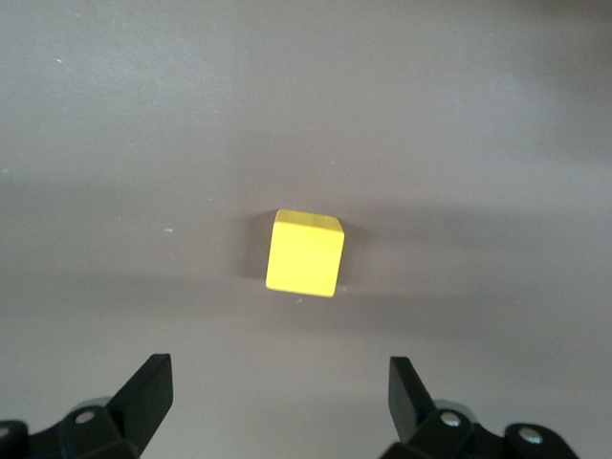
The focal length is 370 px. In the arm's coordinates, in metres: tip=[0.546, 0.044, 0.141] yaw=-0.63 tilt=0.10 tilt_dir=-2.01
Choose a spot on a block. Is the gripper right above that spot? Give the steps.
Block: at (304, 253)
Where the gripper would land: (288, 285)
Gap right in the image ≈ 0.012 m
Gap up in the image ≈ 0.023 m
Image right, in the arm's axes = (cos(yaw), sin(yaw)) = (cos(-0.63), sin(-0.63)) = (0.808, -0.589)
Image up, in the arm's axes = (-sin(yaw), cos(yaw)) = (0.589, 0.808)
Move = gap right × image right + gap up × image up = 0.012 × (0.808, -0.589) + 0.023 × (0.589, 0.808) = (0.023, 0.012) m
Goal = tip + move = (0.546, 0.044) + (0.023, 0.012) = (0.569, 0.056) m
Length of the move = √(0.023² + 0.012²) = 0.026 m
Lined up (within 0.02 m)? 0.026 ≥ 0.02, so no
